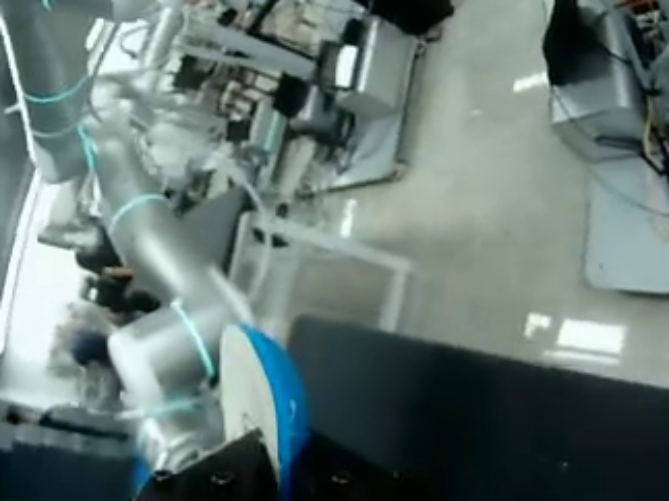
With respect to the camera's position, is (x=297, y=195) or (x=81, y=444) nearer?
(x=81, y=444)

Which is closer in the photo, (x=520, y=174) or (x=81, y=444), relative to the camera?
(x=520, y=174)

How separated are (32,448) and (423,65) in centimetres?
243.5

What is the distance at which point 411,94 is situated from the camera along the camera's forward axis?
1.96 metres

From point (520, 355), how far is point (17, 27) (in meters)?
1.28

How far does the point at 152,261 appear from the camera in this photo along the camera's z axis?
49.6cm

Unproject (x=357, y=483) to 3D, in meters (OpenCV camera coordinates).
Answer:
(0.006, 0.050, 0.085)

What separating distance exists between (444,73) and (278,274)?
1438mm

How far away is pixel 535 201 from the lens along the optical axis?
1.24 metres

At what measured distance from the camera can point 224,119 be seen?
359.5 cm

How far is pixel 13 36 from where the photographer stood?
0.31 m

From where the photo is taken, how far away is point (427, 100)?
1854mm

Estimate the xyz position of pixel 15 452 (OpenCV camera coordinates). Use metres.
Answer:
(-1.278, 0.813, 1.285)

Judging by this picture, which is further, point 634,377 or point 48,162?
point 634,377

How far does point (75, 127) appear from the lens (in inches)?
19.62

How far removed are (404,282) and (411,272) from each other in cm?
4.7

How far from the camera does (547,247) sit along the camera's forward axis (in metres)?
1.16

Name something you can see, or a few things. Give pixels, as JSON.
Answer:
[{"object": "insole", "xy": [266, 410]}]
